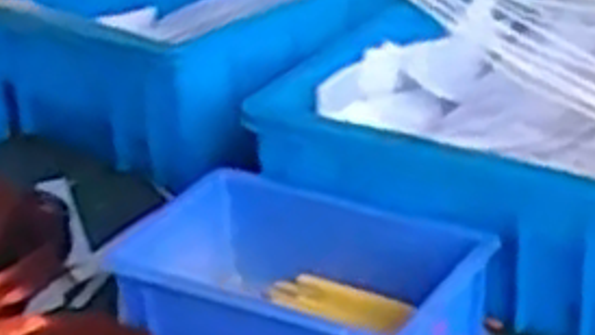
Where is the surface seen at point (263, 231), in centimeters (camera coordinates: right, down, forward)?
(-1.6, 3.0, 61.1)

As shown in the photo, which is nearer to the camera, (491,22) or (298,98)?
(298,98)

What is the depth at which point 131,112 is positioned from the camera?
676 mm

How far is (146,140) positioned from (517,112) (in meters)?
0.192

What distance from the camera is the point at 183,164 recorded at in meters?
0.690

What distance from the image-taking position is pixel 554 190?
52.5cm

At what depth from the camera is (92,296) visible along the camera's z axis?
0.638 metres

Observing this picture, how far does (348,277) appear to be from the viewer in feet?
1.963

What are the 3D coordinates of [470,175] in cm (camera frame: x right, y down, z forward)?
(7.2, 0.3, 54.6)

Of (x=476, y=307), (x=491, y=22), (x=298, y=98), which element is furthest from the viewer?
(x=491, y=22)

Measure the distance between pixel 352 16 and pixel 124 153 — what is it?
5.55 inches

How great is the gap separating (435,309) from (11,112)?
33.4cm

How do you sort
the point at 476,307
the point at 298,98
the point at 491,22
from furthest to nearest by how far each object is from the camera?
1. the point at 491,22
2. the point at 298,98
3. the point at 476,307

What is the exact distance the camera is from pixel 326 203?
589 mm

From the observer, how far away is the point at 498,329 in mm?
573

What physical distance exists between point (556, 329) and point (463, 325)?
1.77 inches

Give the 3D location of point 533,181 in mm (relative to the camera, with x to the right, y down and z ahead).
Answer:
(96, 6, 532)

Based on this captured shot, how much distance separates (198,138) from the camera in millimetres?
685

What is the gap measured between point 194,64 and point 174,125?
0.110 feet

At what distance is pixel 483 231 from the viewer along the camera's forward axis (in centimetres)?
55.5

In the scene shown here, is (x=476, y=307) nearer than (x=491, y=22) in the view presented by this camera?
Yes

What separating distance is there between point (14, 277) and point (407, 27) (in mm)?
255
